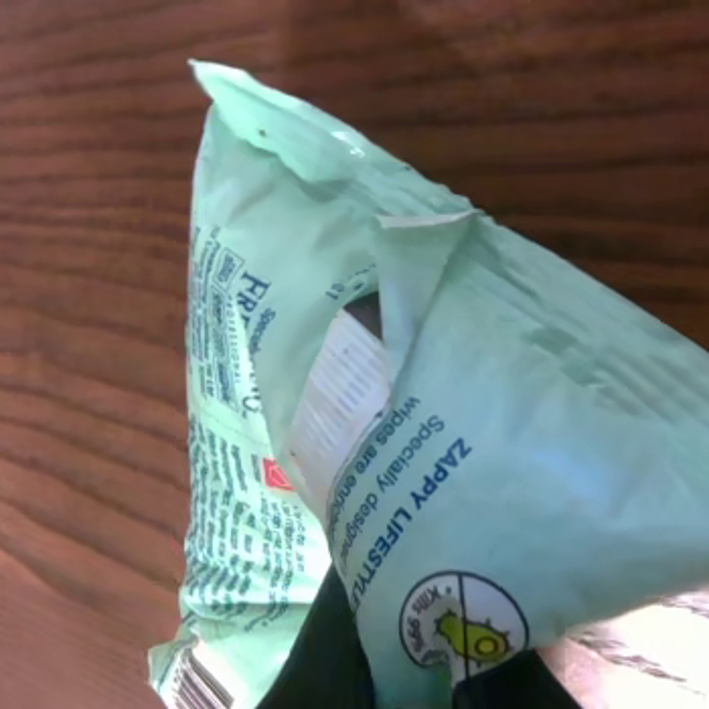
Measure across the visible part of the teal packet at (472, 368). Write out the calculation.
Physical size ~ 7.0 cm
Endpoints: (318, 110), (619, 612)
Apparent size = sqrt((619 - 318)**2 + (612 - 110)**2) = 585 px
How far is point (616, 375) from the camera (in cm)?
6.4
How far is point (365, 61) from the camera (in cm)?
10.0
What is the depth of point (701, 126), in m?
0.080
